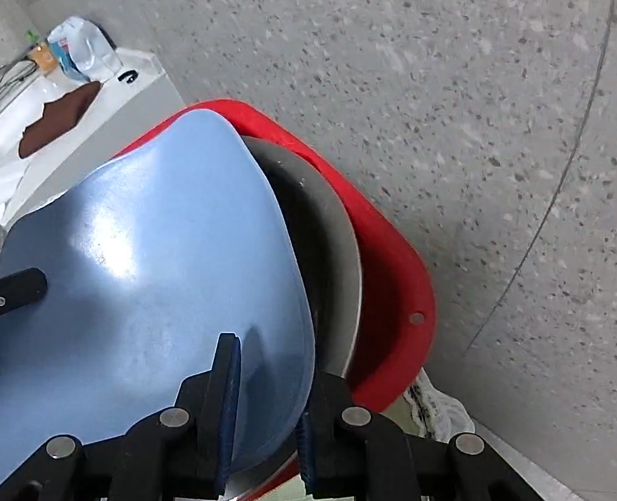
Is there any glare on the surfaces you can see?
Yes, a bright patch of light reflects off the smooth surface of the blue item.
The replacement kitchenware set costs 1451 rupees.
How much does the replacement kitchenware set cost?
1451 rupees
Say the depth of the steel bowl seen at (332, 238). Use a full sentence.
The steel bowl seen at (332, 238) has a depth from the camera of 14.0 centimeters.
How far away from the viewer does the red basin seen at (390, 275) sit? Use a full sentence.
Relative to the camera, the red basin seen at (390, 275) sits at a depth of 13.7 centimeters.
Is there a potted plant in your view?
No, I can't see a potted plant.
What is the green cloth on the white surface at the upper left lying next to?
The cloth there is brown rather than green, and it lies near a white and blue item.
